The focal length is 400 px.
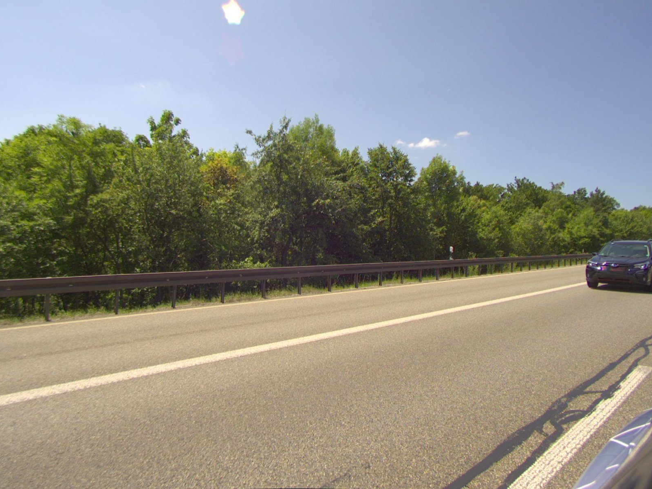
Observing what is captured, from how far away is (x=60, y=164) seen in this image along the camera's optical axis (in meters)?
16.2

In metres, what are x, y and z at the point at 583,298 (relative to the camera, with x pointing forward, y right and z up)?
(11.71, 7.07, -1.43)

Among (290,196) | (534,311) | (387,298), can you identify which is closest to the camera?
(534,311)

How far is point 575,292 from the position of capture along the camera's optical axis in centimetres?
1288

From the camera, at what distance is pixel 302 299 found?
10.5m

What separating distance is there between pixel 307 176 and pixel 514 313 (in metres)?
12.9

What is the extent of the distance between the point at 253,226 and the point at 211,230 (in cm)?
202

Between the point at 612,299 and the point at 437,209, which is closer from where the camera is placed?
the point at 612,299

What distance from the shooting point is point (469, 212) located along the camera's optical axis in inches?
1286

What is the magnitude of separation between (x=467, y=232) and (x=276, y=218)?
20632 millimetres

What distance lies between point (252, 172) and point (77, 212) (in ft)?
30.2

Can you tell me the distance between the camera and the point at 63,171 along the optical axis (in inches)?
650

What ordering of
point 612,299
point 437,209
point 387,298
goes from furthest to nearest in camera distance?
1. point 437,209
2. point 612,299
3. point 387,298

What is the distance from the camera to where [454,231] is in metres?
34.2

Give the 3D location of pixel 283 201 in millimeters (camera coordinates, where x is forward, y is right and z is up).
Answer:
(19429, -2075, 1972)

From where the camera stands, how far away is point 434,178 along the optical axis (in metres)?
31.4

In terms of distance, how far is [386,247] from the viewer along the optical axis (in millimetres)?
32081

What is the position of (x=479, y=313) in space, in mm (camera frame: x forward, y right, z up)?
(8935, 3267, -1411)

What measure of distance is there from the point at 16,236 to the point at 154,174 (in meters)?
5.74

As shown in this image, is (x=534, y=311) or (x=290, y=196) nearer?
(x=534, y=311)

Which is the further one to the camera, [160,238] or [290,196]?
[290,196]

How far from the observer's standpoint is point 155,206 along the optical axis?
55.3 feet

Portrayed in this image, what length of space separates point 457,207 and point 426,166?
535cm
